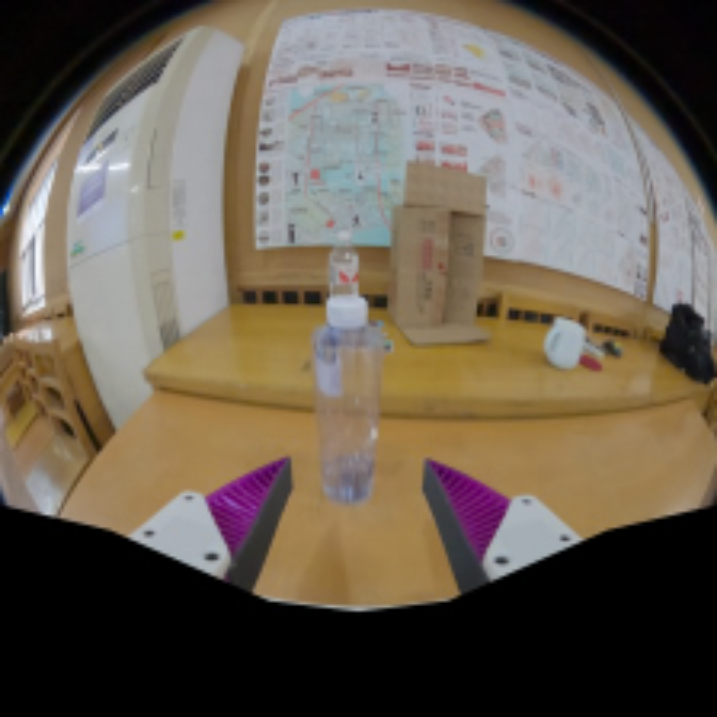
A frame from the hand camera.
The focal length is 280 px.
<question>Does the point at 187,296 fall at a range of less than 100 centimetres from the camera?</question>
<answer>Yes</answer>
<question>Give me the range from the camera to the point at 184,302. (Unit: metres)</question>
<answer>Looks like 0.617 metres.</answer>
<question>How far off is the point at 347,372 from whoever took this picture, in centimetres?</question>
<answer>I'd say 22.6 centimetres.</answer>
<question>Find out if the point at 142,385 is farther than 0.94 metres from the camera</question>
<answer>No</answer>
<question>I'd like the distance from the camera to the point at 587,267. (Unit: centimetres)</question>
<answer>Roughly 71.7 centimetres.</answer>
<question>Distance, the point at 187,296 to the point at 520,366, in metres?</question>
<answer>Close to 0.821 metres.</answer>
